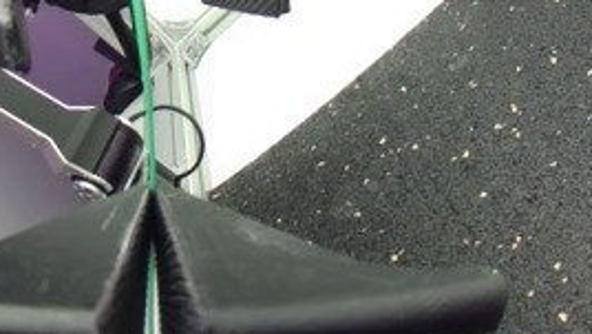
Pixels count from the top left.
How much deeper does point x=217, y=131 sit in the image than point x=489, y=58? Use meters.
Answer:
0.238
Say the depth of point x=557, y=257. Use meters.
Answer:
0.280
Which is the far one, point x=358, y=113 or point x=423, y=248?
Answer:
point x=358, y=113
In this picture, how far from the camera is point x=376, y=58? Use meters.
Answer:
0.509
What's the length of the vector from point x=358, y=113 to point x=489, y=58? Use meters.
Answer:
0.134
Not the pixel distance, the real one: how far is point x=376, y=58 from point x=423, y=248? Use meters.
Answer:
0.231
